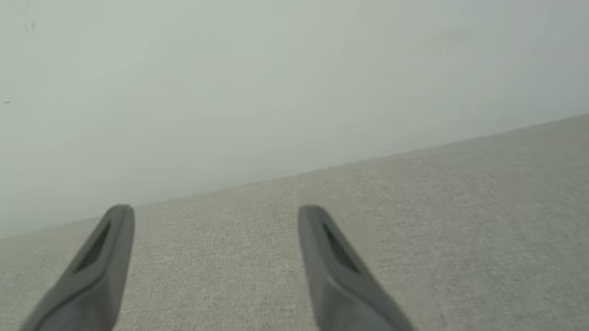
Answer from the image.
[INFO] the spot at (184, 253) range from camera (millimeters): 368
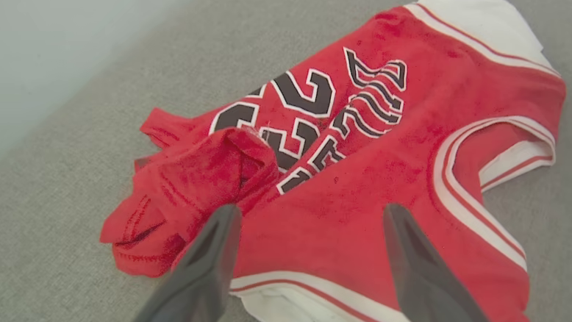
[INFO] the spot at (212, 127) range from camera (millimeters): 271
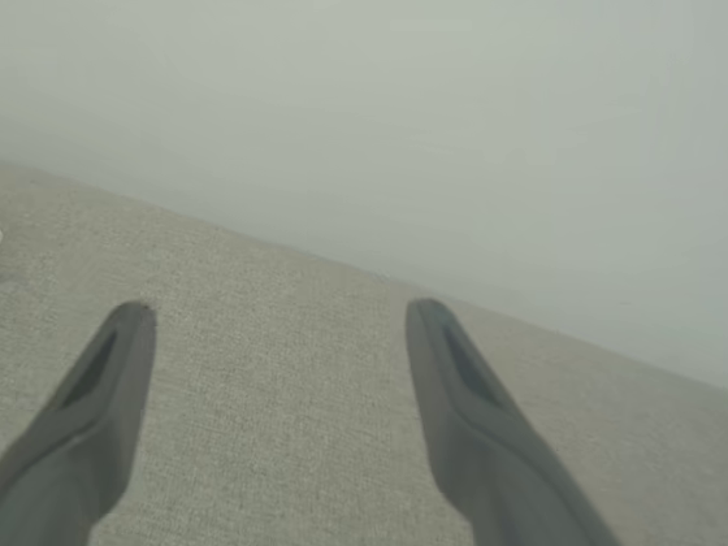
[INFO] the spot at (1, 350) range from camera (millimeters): 283
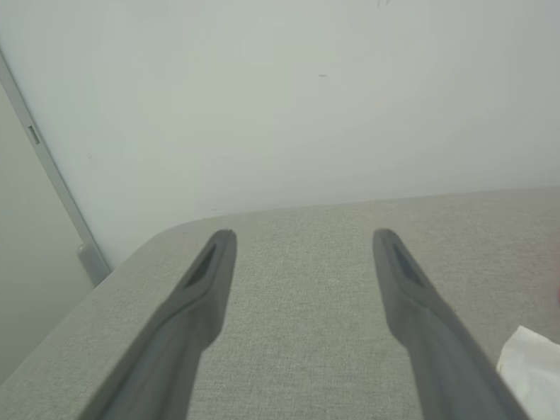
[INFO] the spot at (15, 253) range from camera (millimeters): 706
